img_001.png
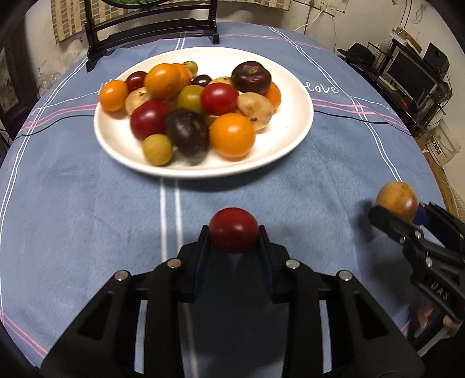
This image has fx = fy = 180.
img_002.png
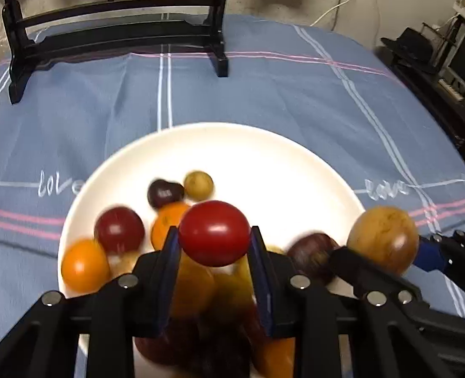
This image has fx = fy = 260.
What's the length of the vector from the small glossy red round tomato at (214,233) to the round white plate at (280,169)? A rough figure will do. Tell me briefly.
Around 0.16 meters.
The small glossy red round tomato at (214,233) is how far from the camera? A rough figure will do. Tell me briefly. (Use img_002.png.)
Approximately 0.10 meters.
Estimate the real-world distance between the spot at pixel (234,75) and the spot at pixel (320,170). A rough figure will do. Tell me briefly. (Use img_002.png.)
Around 0.22 meters.
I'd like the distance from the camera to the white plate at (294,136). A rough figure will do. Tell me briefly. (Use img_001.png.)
That's 0.15 meters.
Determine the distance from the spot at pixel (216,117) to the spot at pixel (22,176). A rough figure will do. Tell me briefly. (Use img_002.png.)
It's about 0.24 meters.
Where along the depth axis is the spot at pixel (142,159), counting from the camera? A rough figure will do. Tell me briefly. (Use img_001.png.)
Close to 0.14 meters.
